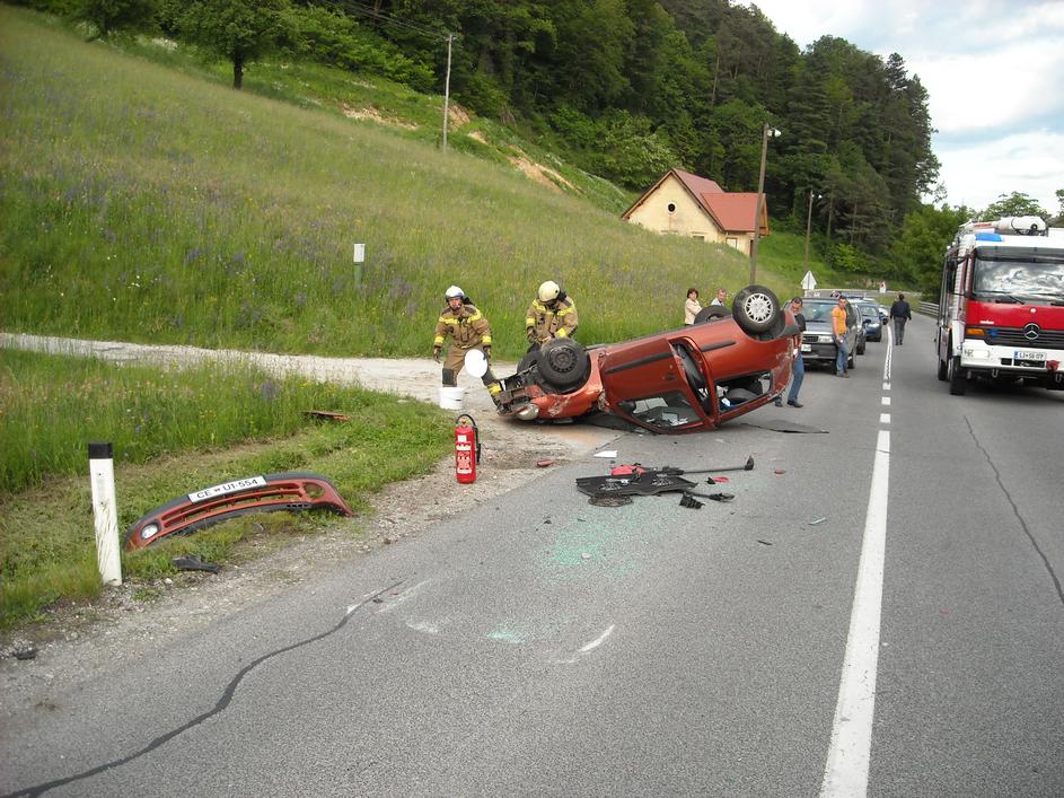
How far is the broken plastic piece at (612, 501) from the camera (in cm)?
791.8
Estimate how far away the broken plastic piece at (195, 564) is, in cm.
571.9
